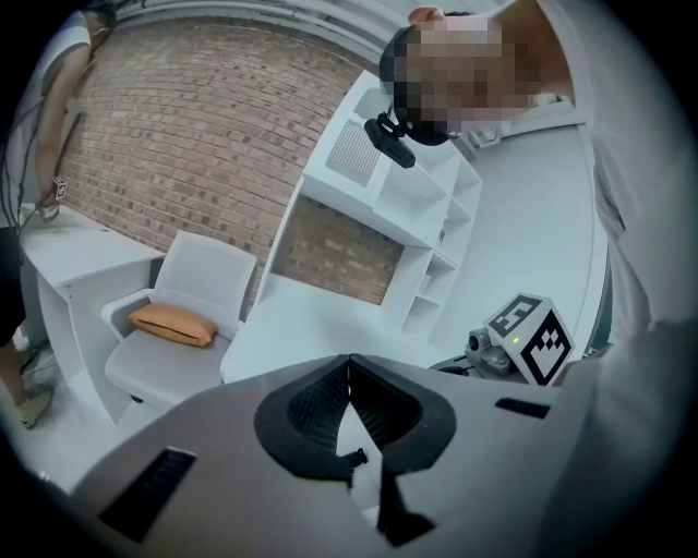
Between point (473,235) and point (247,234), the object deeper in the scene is point (473,235).
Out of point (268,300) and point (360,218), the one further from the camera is point (360,218).
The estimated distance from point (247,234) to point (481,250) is 1490 mm.
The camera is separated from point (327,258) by 918 mm.
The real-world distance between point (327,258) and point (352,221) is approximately 257 mm.
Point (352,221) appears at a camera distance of 919 mm.
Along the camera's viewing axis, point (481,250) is 996 mm out.
